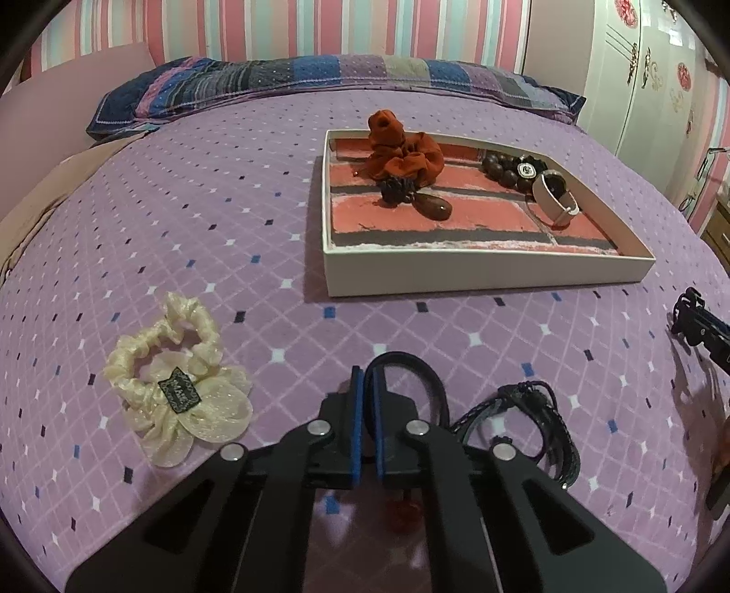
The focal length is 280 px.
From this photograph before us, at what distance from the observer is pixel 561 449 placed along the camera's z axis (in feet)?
0.314

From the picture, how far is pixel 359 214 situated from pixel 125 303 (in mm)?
201

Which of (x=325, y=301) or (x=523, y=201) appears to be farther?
(x=523, y=201)

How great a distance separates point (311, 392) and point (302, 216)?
152 mm

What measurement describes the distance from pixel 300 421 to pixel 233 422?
0.103 ft

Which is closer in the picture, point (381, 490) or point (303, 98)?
point (381, 490)

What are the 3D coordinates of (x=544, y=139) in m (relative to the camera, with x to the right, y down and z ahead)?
(0.455, -0.407, 0.523)

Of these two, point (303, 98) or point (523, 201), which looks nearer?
point (523, 201)

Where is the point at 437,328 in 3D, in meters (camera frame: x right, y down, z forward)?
(0.040, 0.016, 0.152)

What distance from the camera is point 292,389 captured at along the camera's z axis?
0.127m

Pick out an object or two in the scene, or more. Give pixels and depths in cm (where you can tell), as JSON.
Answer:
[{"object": "cream scrunchie", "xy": [178, 388], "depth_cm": 10.2}, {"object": "black braided bracelet", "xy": [539, 420]}, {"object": "orange scrunchie", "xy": [402, 153], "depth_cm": 25.3}, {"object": "white tray", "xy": [479, 269], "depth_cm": 15.6}, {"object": "black hair tie", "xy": [424, 374]}]

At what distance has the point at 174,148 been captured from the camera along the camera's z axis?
16.21 inches

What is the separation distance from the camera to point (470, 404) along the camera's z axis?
123 mm

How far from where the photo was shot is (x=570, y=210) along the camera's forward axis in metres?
0.219

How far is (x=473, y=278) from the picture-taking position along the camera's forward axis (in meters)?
0.161

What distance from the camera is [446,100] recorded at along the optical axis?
2.366ft

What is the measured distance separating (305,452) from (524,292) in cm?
17.1

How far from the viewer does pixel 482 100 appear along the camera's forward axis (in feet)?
2.681
